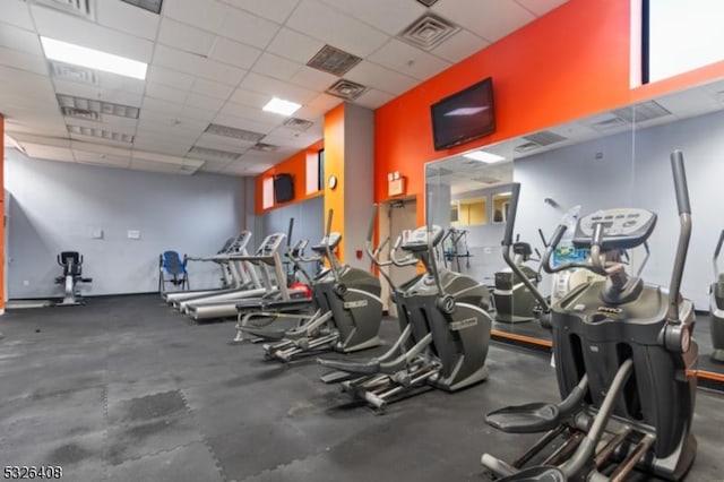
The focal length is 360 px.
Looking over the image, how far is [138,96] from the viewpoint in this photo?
5.97 metres

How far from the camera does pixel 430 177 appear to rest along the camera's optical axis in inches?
222

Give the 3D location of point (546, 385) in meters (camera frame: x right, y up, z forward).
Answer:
(1.62, -1.26, 3.13)

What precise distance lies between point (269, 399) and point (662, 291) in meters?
2.71

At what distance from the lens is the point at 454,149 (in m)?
5.27

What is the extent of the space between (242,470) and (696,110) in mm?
4600

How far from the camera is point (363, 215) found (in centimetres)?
653

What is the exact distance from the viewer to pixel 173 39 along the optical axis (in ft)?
14.5

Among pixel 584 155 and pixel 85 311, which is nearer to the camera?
pixel 584 155

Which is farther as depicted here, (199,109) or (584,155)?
(199,109)

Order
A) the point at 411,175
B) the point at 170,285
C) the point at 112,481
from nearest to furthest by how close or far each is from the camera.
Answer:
the point at 112,481, the point at 411,175, the point at 170,285

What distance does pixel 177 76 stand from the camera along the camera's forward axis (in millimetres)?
5328

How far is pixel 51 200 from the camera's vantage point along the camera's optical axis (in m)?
9.44

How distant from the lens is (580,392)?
73.5 inches

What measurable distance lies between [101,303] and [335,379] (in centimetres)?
820

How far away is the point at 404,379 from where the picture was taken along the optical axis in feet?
9.26

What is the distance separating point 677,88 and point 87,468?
16.9ft

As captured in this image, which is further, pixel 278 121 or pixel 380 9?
pixel 278 121

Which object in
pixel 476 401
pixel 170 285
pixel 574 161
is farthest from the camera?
pixel 170 285

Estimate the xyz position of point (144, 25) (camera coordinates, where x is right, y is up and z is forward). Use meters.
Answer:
(-2.53, 2.50, 4.14)

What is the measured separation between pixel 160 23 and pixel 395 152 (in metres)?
3.74

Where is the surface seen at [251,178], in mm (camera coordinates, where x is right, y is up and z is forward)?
(-3786, 2155, 12266)

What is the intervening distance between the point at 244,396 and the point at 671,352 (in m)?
2.81
